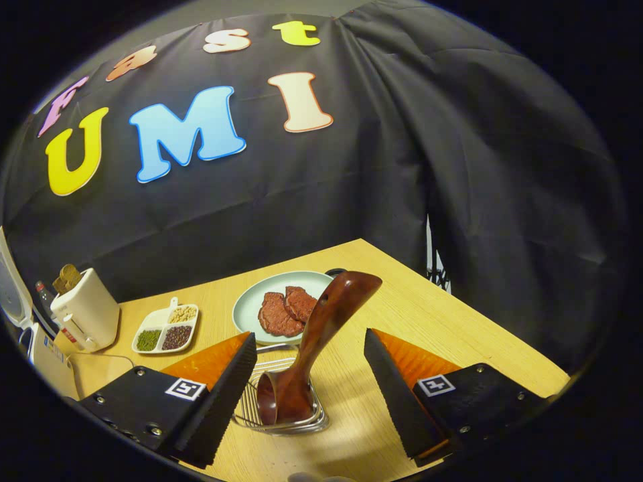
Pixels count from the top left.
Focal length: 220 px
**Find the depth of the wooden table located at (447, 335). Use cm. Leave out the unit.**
24.3

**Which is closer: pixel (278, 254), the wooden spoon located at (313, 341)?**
wooden spoon located at (313, 341)

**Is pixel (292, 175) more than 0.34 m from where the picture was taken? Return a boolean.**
true

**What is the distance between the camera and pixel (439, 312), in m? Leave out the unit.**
0.291

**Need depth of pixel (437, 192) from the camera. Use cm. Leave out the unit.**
63.6

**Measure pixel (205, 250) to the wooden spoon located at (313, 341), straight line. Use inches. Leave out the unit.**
21.8

